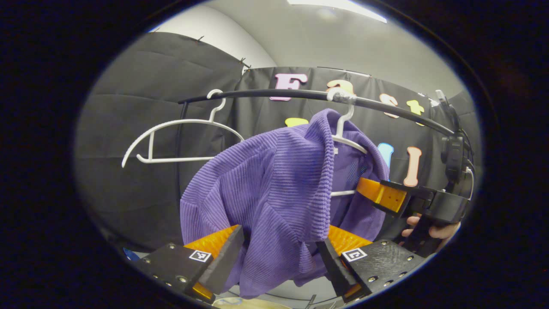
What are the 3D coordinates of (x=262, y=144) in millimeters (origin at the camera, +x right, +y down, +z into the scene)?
(-13, -16, 156)

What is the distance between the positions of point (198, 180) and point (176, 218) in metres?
1.102

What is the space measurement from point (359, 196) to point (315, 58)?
9.982 feet

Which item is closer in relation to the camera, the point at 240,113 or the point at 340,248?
the point at 340,248

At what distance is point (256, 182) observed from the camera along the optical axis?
0.527 ft

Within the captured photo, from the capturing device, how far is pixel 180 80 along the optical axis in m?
0.699

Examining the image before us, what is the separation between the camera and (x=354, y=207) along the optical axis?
0.737ft

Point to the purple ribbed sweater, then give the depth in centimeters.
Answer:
[274,184], 14.8 centimeters

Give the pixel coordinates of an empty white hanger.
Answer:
[171, 137]

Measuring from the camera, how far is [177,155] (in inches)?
16.38

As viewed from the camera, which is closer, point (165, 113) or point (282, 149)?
point (282, 149)

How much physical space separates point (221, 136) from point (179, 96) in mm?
538

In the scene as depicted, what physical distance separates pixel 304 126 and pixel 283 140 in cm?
3.6

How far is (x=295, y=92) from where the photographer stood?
23.4cm

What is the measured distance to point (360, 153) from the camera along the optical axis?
232 mm

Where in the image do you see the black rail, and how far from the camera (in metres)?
(266, 93), 0.256 metres

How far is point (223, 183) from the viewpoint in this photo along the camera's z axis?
0.149m

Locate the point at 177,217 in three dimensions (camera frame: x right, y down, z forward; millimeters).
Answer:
(-782, 559, 804)

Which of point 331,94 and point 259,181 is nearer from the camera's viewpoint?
point 259,181

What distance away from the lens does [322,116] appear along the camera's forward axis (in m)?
0.144
